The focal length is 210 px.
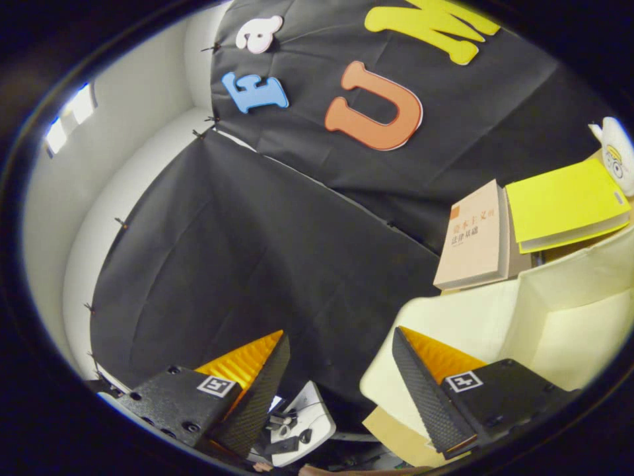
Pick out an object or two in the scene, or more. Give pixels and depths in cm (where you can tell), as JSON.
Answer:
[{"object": "beige book", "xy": [472, 241], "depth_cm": 34.7}, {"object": "white booth wall", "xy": [129, 119]}, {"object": "white desk", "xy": [308, 417]}, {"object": "yellow book", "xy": [565, 201]}, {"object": "small white plush toy", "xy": [622, 155]}]

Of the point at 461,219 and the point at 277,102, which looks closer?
the point at 461,219

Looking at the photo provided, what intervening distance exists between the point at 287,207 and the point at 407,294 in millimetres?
643

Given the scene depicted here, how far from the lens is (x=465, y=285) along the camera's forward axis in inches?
12.55

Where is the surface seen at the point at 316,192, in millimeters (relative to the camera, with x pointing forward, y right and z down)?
(856, -7, -212)

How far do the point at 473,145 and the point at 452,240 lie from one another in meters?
0.321

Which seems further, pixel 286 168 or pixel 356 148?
pixel 286 168

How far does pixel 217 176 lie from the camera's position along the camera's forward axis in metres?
0.854

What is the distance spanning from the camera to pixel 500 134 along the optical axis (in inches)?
12.63

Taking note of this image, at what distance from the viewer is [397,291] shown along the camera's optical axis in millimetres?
802

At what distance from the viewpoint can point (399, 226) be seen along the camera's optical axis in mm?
837

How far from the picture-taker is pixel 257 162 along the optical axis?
0.872m

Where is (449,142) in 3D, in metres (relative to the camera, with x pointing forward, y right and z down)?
(0.451, 0.359, -0.314)

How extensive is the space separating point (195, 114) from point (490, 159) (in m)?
1.938

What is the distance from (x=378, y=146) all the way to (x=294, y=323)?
795 mm

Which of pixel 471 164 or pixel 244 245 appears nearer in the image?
pixel 471 164

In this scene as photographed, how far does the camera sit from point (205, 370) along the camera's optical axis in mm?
75

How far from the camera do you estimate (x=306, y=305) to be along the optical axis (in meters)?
0.787
